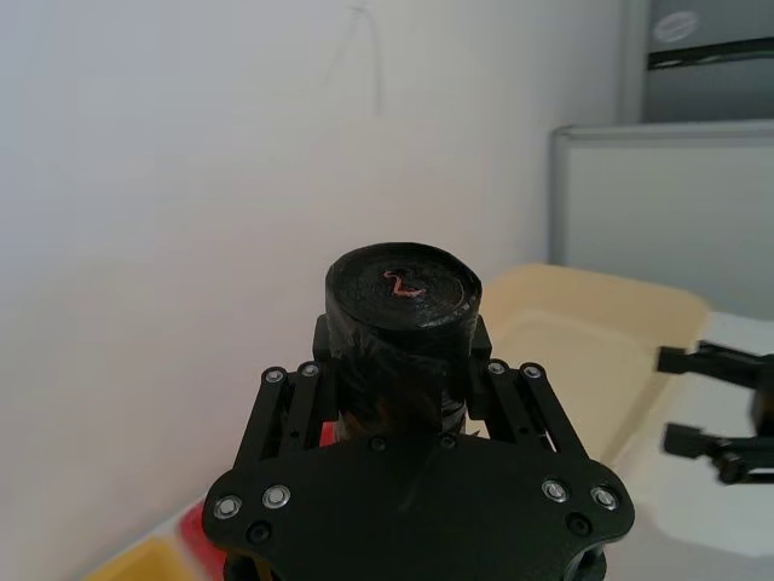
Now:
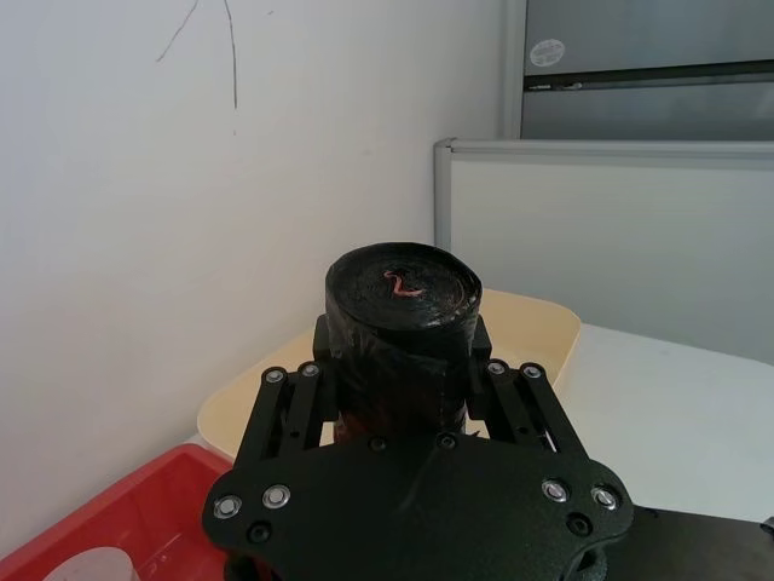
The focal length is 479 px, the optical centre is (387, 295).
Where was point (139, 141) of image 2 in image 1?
[307, 153]
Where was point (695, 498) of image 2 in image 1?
out of view
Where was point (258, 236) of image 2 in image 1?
[395, 229]
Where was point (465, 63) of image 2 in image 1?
[585, 49]
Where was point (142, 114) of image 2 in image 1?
[310, 131]
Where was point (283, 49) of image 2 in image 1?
[419, 60]
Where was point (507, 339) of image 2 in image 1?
[624, 326]
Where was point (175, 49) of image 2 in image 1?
[335, 72]
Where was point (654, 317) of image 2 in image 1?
out of view
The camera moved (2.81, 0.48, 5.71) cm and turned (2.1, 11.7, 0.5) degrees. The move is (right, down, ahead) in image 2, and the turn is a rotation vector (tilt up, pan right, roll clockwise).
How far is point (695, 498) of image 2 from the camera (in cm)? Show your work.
In image 1: out of view, so can't triangulate
Estimated depth ≈ 38.1 cm
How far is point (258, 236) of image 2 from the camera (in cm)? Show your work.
In image 1: (395, 229)
Lens distortion: small
Without the rotation = (395, 229) rotated by (-2.1, -11.7, -0.5) degrees = (296, 246)
Parallax in x = 296 - 258 = 38 px
Pixels from centre = 296 - 387 = -91 px
Depth = (focal length · move right - pixels from centre · move ahead) / parallax = (479 · 2.81 - (-91) · 5.71) / 38 = (1345.99 - (-519.61)) / 38 = 1865.6 / 38 = 49.1 cm
